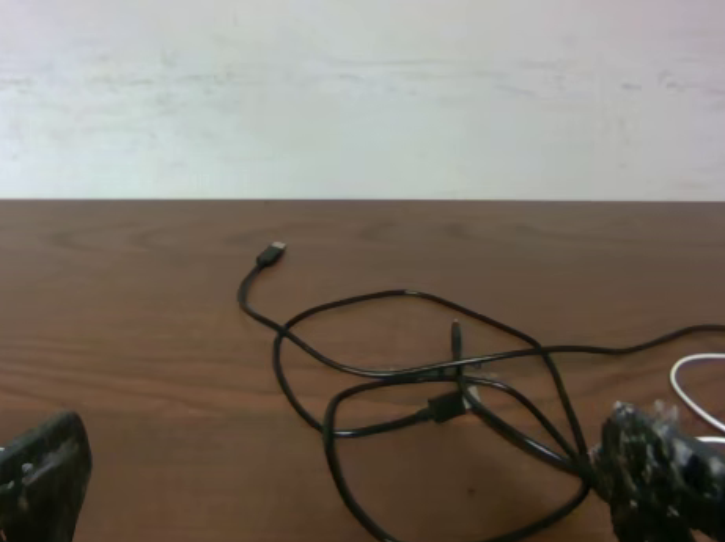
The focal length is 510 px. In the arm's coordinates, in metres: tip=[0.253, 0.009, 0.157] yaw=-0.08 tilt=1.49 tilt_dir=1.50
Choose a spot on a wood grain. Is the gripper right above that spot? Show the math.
Wood grain: pixel (27, 308)
Going straight down, the gripper lands: below the picture
Offset right in the picture ≈ -0.271 m
Offset up in the picture ≈ 0.295 m
Picture right, in the arm's axes = (cos(yaw), sin(yaw)) = (cos(-0.08), sin(-0.08)) = (0.997, -0.080)
Picture up, in the arm's axes = (-sin(yaw), cos(yaw)) = (0.080, 0.997)
Move = offset right × picture right + offset up × picture up = -0.271 × (0.997, -0.080) + 0.295 × (0.080, 0.997) = (-0.247, 0.316) m
Goal = tip + move = (0.253, 0.009) + (-0.247, 0.316) = (0.006, 0.325) m
Length of the move = √((-0.247)² + 0.316²) = 0.401 m
Lined up (within 0.02 m)? 0.401 ≥ 0.02, so no
